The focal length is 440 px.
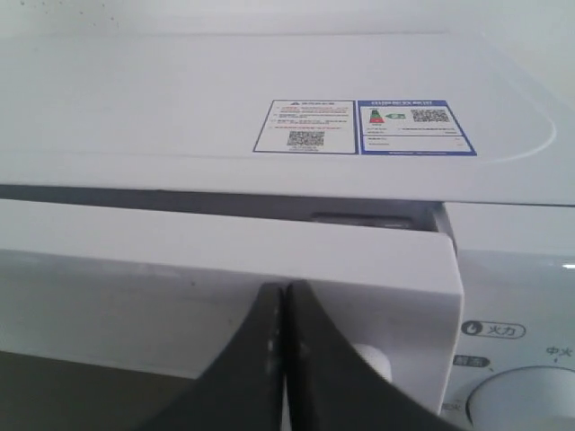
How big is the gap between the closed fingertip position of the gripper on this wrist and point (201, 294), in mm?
24

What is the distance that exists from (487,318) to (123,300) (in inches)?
4.41

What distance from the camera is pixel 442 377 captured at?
0.13 metres

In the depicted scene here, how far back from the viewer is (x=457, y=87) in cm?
24.9

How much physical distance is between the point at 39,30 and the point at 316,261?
0.46m

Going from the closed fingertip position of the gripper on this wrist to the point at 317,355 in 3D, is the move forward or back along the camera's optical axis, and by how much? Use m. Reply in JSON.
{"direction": "back", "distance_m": 0.039}

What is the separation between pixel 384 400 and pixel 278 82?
0.22 m

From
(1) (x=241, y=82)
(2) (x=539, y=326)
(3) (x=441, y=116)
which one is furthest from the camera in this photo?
(1) (x=241, y=82)

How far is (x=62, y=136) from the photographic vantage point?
203 millimetres

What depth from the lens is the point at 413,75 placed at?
0.27 meters

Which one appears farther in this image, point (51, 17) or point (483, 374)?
point (51, 17)

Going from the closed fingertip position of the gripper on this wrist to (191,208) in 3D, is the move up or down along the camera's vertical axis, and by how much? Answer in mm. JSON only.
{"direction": "up", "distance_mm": 27}

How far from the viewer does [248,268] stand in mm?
121

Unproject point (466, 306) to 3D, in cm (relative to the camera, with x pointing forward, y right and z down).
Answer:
(13.9, 5.6, 3.4)

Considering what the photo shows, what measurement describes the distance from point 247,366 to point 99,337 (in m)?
0.09

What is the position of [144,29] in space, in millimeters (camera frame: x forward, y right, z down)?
(441, -140, -165)

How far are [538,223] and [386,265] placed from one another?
0.180ft

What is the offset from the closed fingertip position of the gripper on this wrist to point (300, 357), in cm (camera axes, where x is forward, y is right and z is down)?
(-3.7, 0.3, -0.1)

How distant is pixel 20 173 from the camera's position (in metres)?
0.17

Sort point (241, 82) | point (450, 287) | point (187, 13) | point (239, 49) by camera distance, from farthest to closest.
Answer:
1. point (187, 13)
2. point (239, 49)
3. point (241, 82)
4. point (450, 287)

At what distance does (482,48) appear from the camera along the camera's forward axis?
0.33m

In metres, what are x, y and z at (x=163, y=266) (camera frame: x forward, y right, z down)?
(0.123, -0.034, 0.020)

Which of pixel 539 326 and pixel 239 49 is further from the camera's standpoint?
pixel 239 49

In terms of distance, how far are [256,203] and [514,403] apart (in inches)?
4.27

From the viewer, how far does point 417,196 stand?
0.15m

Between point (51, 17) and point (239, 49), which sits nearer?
point (239, 49)

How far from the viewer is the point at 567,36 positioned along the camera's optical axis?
1.308 ft
